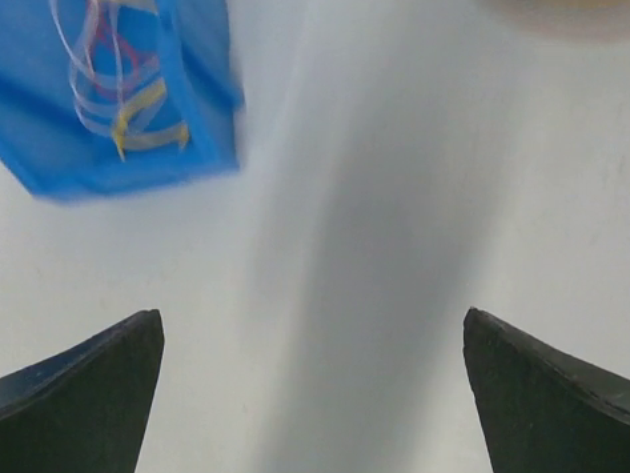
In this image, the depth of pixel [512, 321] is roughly 13 in.
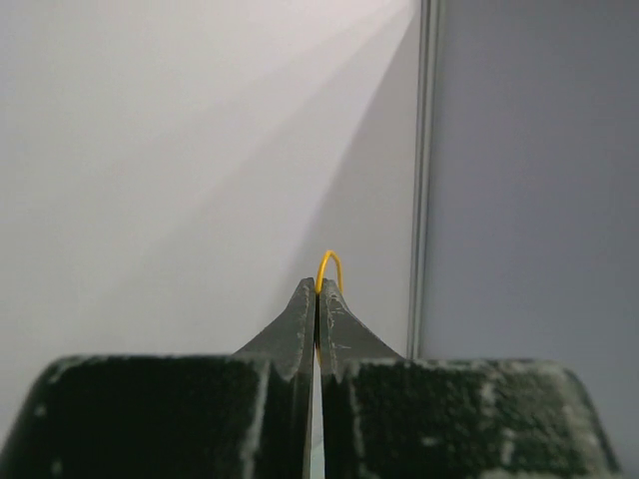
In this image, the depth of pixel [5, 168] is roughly 16 in.
